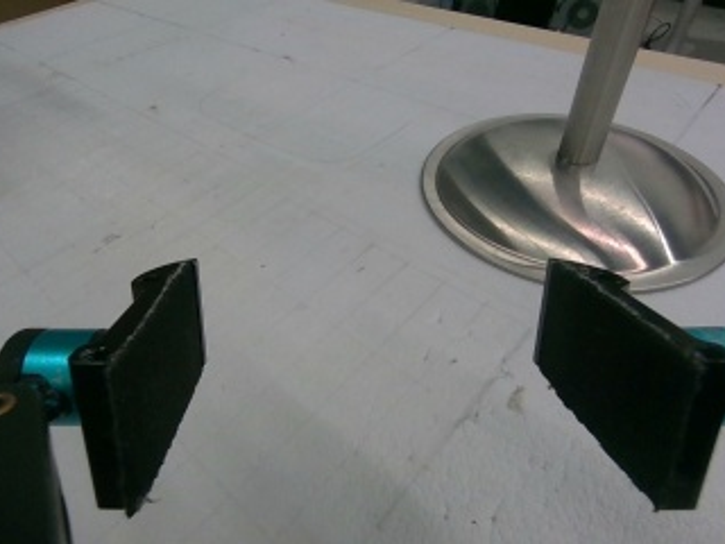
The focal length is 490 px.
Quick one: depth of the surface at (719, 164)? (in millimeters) Around 274 millimeters.
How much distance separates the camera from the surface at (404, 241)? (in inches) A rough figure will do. That's 9 inches.
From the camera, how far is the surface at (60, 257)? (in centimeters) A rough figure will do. 23 centimeters from the camera.
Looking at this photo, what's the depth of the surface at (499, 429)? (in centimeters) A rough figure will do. I'd estimate 17 centimeters.
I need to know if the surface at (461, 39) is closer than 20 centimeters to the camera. No.
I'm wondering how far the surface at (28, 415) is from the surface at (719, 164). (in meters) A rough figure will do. Around 0.32 meters, point to point.
